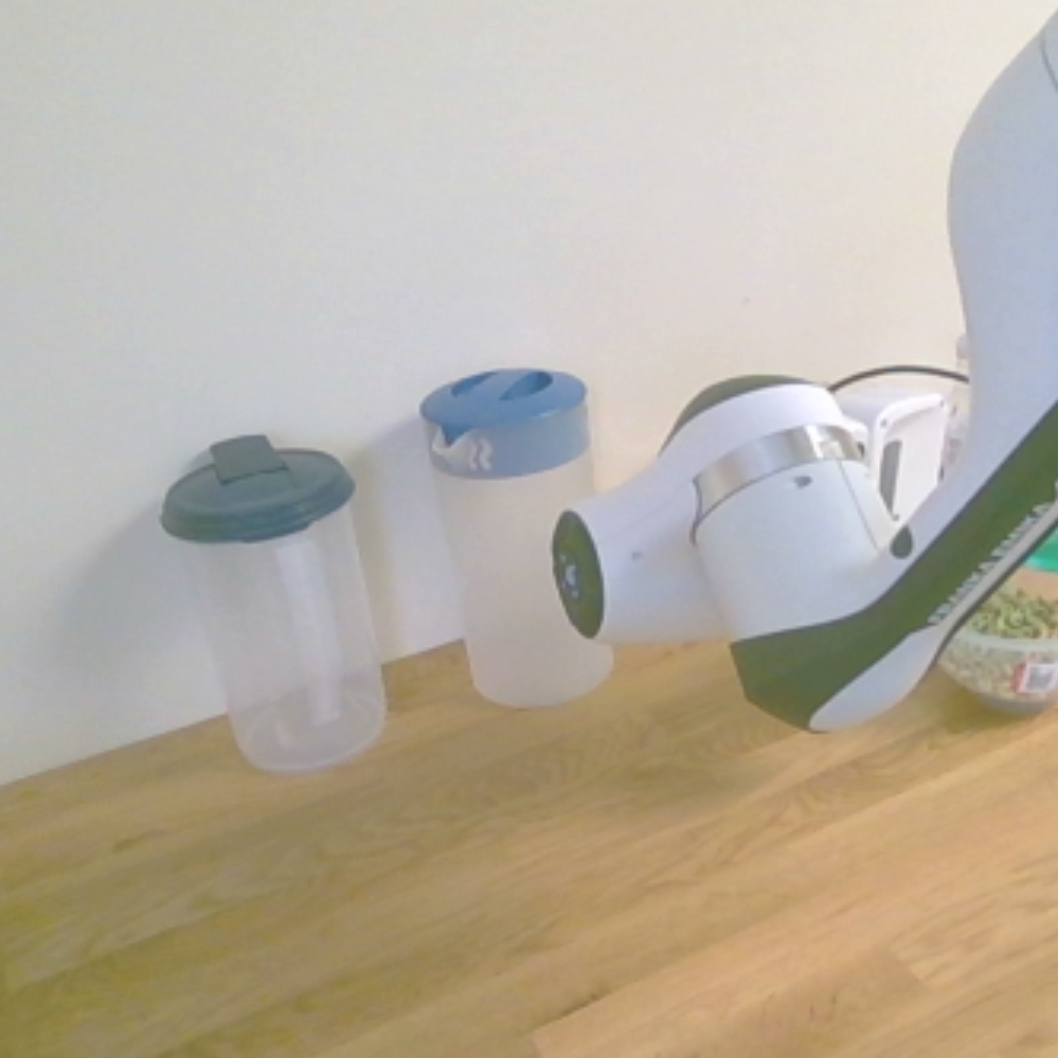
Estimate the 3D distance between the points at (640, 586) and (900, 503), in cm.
21.0
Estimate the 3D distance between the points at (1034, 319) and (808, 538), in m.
0.165
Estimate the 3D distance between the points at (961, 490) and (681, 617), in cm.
20.5
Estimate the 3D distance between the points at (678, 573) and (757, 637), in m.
0.078
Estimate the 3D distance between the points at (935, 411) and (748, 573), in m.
0.234
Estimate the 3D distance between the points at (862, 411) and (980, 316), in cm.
26.1
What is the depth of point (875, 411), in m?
0.738
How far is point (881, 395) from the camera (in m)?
0.756
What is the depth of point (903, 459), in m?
0.770
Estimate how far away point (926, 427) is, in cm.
77.4
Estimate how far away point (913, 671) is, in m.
0.586
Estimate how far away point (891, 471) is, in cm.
76.7
